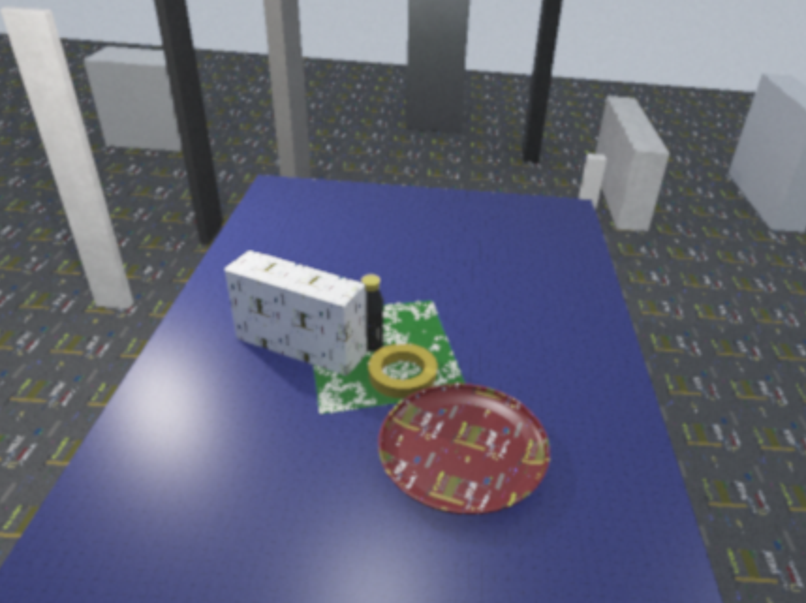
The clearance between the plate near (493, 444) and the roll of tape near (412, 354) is 0.011 m.
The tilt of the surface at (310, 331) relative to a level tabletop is 90 degrees.
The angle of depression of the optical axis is 35 degrees.
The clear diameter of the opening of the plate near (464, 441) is 0.250 m.
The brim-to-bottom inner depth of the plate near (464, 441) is 0.018 m.
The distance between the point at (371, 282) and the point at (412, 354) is 0.147 m.
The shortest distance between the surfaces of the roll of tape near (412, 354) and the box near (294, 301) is 0.027 m.
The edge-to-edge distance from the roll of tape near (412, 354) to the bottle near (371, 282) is 0.022 m.
